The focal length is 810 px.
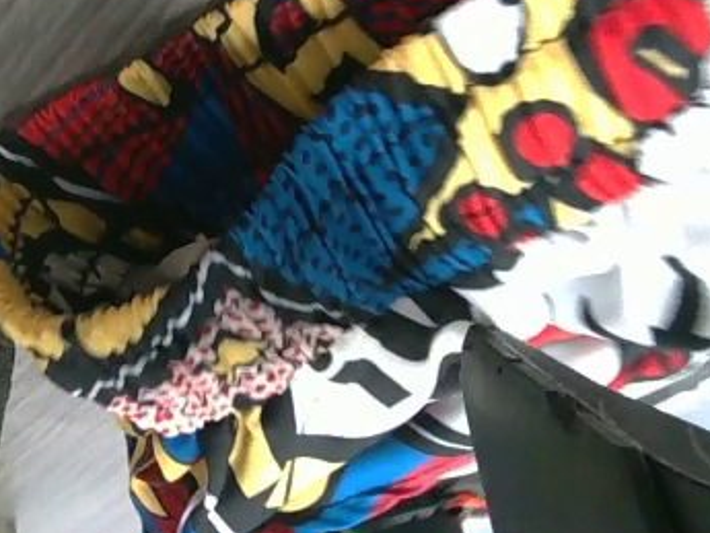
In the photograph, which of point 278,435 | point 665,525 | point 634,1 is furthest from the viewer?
point 278,435

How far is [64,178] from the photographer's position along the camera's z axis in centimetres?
12.2

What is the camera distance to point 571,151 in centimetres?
11.2

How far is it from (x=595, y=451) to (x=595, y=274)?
0.141ft

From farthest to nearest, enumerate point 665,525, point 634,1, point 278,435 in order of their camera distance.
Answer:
1. point 278,435
2. point 634,1
3. point 665,525

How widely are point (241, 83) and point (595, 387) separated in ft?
0.21

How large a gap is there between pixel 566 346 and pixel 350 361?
0.04 meters

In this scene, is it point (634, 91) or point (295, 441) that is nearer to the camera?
point (634, 91)

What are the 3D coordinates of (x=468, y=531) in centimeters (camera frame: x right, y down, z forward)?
(4.5, 10.8, 34.0)

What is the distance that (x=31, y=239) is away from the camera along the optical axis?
12.2cm

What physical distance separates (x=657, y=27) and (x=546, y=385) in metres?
0.05

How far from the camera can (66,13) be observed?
0.11 meters

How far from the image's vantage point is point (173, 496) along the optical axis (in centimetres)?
14.9

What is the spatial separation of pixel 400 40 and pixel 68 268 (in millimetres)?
63

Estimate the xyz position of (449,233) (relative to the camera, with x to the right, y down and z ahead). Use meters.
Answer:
(0.013, -0.005, 0.118)

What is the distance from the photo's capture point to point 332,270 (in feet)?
0.39

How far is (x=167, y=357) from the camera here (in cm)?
11.8

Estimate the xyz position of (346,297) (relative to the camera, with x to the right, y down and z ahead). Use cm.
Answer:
(-0.1, 0.5, 12.2)

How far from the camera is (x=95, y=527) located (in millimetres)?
286

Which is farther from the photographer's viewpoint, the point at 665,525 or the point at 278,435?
the point at 278,435

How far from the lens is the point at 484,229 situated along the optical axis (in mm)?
117
